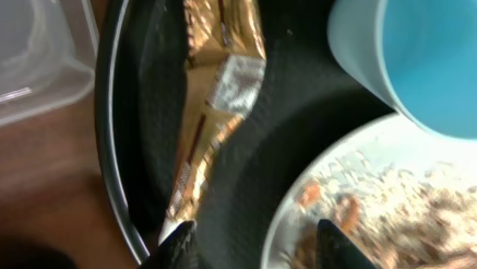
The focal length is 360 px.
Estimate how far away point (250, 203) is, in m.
0.207
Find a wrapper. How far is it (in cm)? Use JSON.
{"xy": [226, 61], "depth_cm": 16.9}
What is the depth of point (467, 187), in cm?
21.3
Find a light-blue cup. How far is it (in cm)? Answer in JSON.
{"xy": [468, 18], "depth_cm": 16.0}
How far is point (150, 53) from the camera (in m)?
0.180
